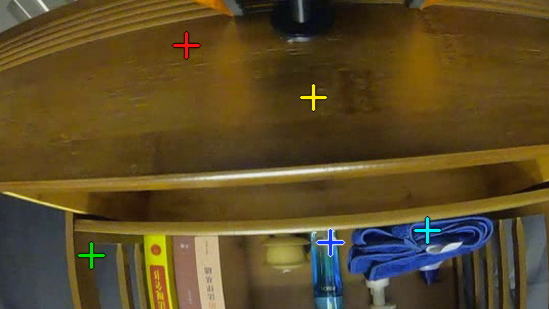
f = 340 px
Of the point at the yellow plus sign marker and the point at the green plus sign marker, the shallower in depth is the point at the yellow plus sign marker.
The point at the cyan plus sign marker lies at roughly 15.9 in from the camera.
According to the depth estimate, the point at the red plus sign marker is 5.7 in from the camera.
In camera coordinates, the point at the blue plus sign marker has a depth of 24.8 in.
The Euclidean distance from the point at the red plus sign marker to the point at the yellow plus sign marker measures 2.7 in.
